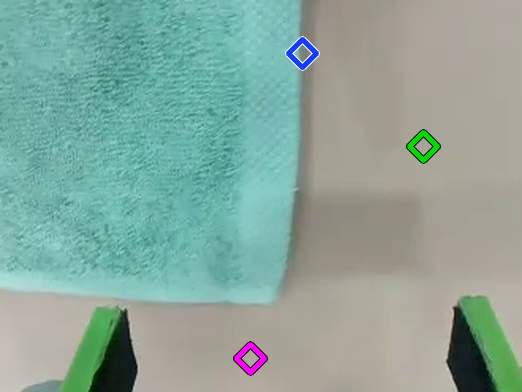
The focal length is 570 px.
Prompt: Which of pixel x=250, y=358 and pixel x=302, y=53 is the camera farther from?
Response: The farther one is pixel x=250, y=358.

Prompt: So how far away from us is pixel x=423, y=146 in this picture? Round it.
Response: It's roughly 0.17 m from the lens.

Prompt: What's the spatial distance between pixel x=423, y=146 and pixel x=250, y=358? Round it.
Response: Roughly 0.10 m.

